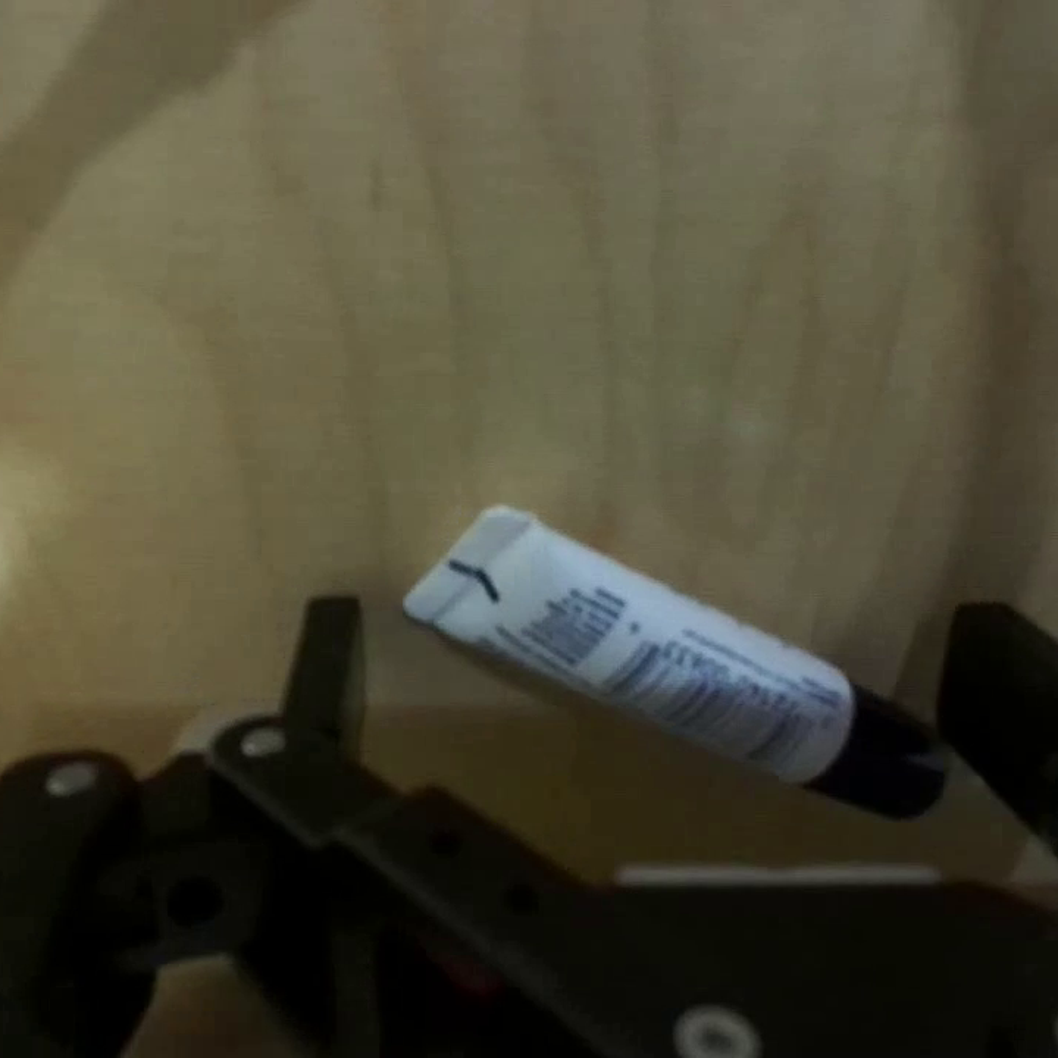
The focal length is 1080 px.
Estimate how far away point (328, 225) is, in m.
0.13
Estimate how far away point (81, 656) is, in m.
0.17
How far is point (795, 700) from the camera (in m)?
0.15
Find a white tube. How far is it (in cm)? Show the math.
Pixel: (525, 592)
Edge pixels: (447, 554), (840, 750)
Size in the image = sqrt((840 - 447)^2 + (750 - 554)^2) = 439 px
Actual size ≈ 6.2 cm
Depth = focal length * actual size / size in the image = 1080 * 6.2 / 439 = 15.3 cm
